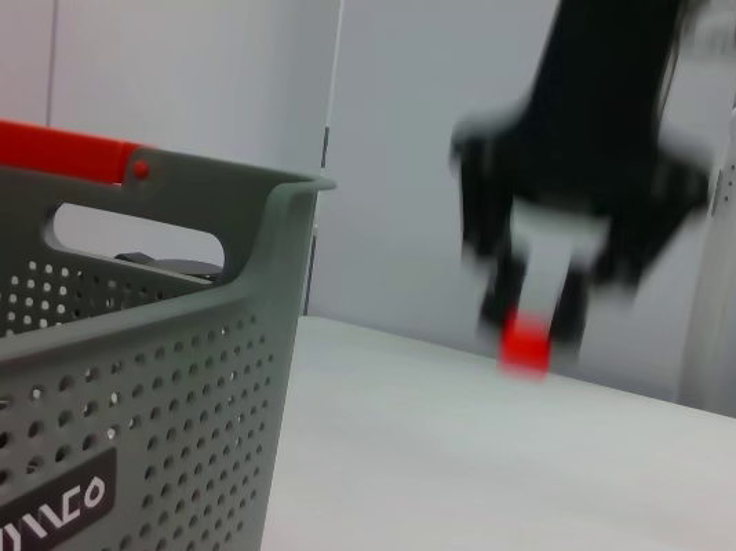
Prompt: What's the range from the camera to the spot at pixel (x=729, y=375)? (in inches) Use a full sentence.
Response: Along the camera's viewing axis, the spot at pixel (x=729, y=375) is 31.1 inches out.

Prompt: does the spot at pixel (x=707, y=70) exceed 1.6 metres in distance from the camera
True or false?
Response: false

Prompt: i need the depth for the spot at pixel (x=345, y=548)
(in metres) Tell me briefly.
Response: The spot at pixel (x=345, y=548) sits 0.443 metres from the camera.

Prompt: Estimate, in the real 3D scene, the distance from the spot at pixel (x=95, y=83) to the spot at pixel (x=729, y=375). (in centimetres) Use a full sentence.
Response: As the crow flies, the spot at pixel (x=95, y=83) to the spot at pixel (x=729, y=375) is 60.9 centimetres.

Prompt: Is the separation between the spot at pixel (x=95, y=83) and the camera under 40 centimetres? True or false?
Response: false

